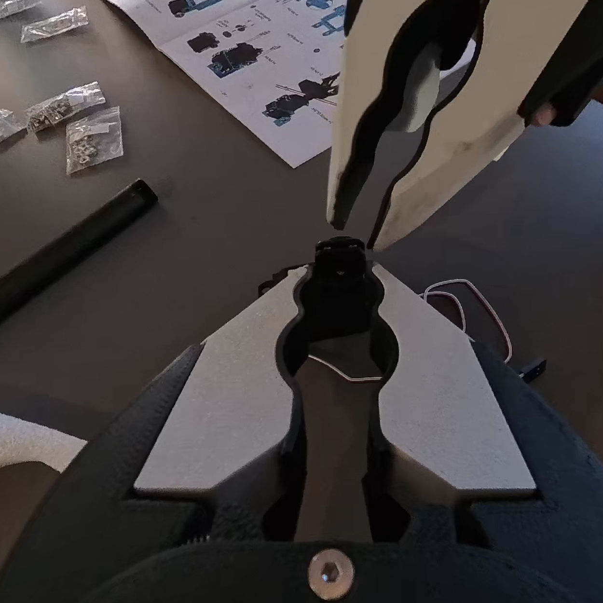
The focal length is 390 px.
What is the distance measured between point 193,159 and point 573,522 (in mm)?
281

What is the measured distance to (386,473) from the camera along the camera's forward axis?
7.1 centimetres

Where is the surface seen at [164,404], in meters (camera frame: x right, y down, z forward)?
(-0.027, 0.021, 0.083)

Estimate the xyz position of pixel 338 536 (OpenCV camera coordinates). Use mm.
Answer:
(16, 92, 151)

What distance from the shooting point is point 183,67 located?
1.099 ft

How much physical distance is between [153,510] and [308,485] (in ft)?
0.361

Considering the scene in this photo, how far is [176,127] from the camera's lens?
0.298m

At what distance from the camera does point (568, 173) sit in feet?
0.716

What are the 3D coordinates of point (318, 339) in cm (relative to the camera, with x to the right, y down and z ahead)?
(1.0, 1.9, 19.2)

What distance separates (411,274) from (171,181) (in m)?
0.171

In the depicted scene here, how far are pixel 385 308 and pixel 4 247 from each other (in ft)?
0.850

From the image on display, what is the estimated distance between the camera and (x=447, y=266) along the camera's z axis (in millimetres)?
201

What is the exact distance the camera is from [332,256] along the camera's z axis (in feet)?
0.501

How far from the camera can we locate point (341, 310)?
171 mm

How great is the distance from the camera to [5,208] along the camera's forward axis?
281mm

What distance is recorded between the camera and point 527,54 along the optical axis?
0.104m

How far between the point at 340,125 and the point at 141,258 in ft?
0.493

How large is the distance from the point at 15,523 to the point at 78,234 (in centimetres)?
14.5
